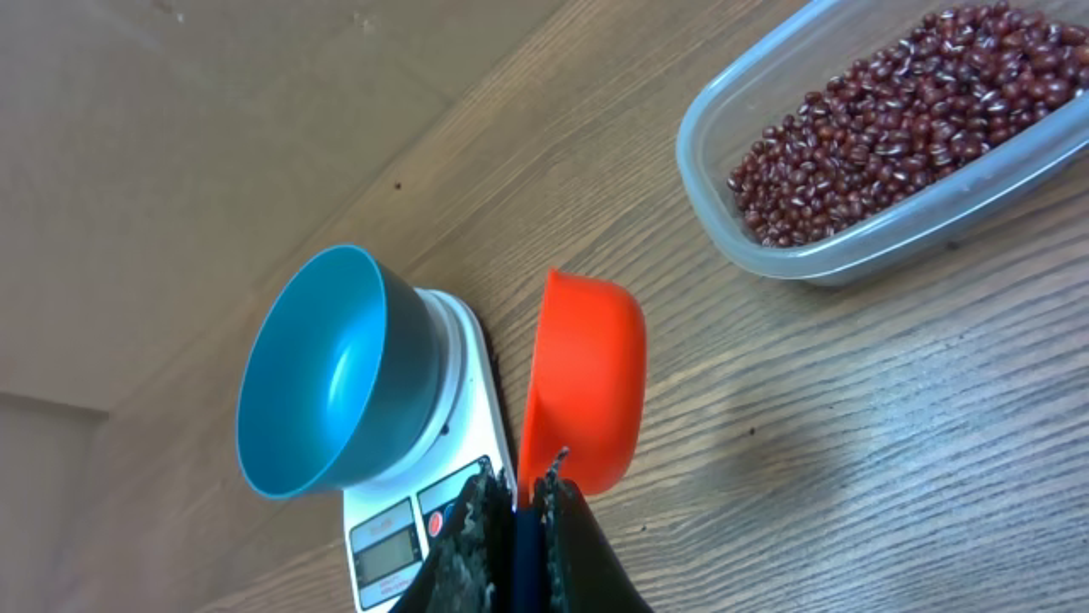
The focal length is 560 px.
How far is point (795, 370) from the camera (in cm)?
27.1
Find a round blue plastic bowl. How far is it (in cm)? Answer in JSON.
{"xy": [342, 368], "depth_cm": 43.4}
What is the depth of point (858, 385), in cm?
25.1
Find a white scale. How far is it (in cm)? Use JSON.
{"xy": [399, 504], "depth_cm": 37.9}
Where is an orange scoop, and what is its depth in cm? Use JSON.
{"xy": [587, 377], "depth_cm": 12.2}
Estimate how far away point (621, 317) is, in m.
0.133
